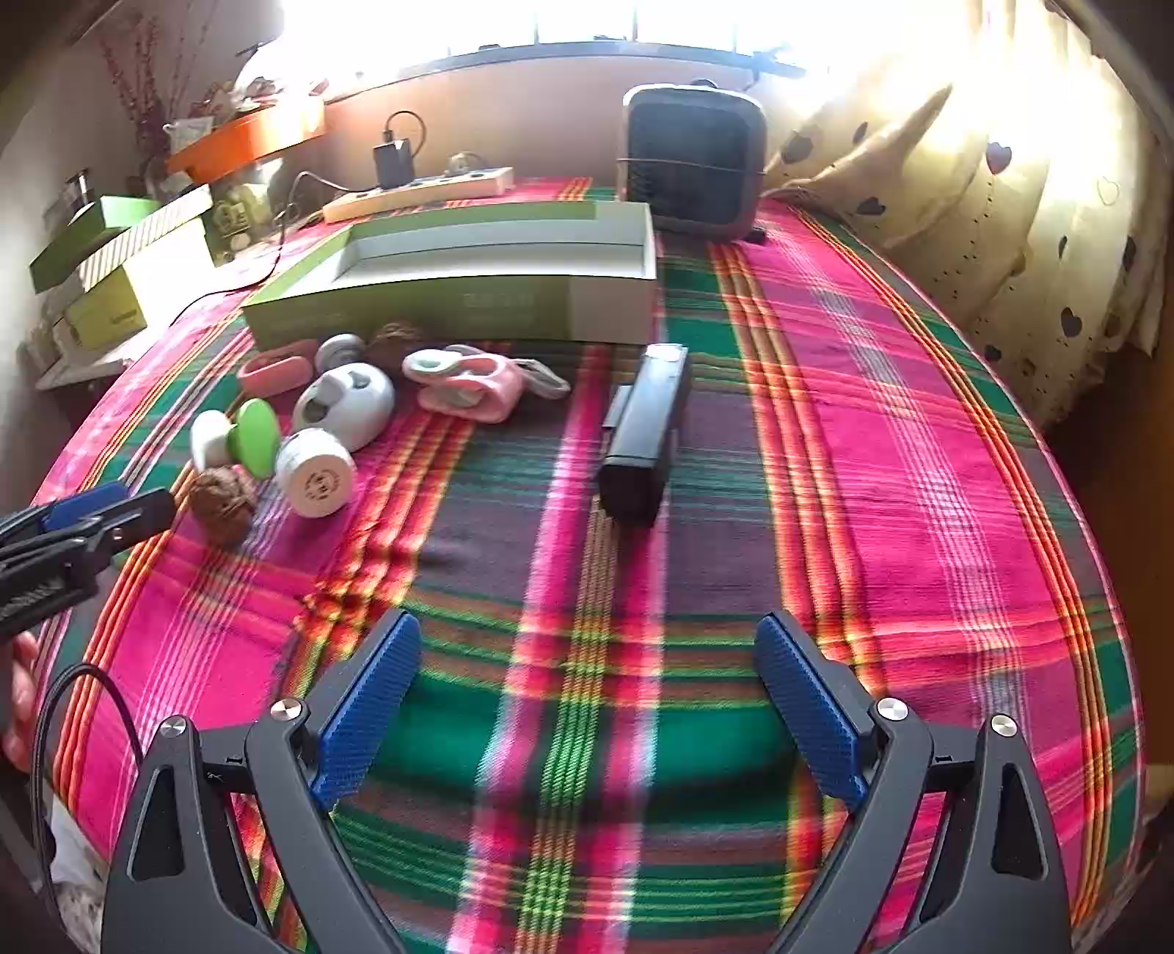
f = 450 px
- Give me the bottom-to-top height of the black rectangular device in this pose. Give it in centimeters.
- Its top is 2.6 cm up.
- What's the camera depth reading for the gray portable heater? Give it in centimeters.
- Somewhere near 26.4 cm.
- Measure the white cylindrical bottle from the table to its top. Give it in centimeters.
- It stands 2.7 cm high.
